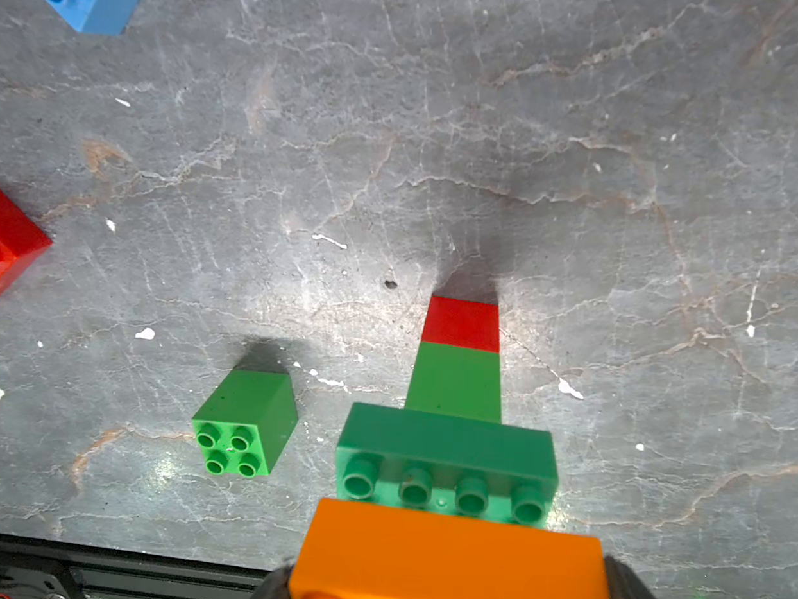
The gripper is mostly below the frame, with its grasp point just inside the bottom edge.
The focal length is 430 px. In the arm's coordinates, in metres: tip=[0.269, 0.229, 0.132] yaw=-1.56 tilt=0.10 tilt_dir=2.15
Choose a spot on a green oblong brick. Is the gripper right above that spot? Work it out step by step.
Green oblong brick: pixel (448, 442)
Spot straight below the gripper: (453, 589)
Offset right in the image ≈ -0.005 m
Offset up in the image ≈ 0.006 m
Image right, in the arm's axes = (cos(yaw), sin(yaw)) = (cos(-1.56), sin(-1.56)) = (0.011, -1.000)
Image up, in the arm's axes = (-sin(yaw), cos(yaw)) = (1.000, 0.011)
Move = offset right × image right + offset up × image up = -0.005 × (0.011, -1.000) + 0.006 × (1.000, 0.011) = (0.006, 0.005) m
New position = tip + move = (0.269, 0.229) + (0.006, 0.005) = (0.275, 0.234) m
Distance to move = √(0.006² + 0.005²) = 0.008 m
Lined up (within 0.02 m)? 0.008 < 0.02, so yes
